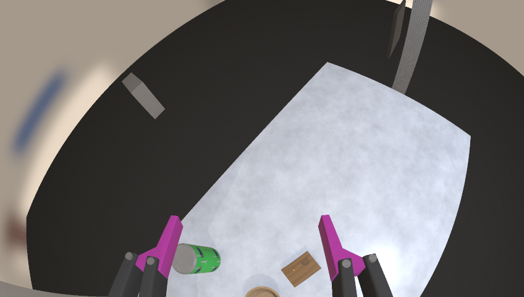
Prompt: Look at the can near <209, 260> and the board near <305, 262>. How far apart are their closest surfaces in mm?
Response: 149 mm

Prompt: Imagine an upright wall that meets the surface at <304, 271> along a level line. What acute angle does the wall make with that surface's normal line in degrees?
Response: 0 deg

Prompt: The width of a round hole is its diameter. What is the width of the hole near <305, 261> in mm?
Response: 18 mm

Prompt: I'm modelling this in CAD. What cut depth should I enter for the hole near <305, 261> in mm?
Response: 9 mm

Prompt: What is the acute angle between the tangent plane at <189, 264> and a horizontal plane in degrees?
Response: 1 deg

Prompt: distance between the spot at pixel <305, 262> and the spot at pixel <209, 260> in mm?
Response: 210 mm

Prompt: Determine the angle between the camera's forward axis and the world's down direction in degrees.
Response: 33 deg

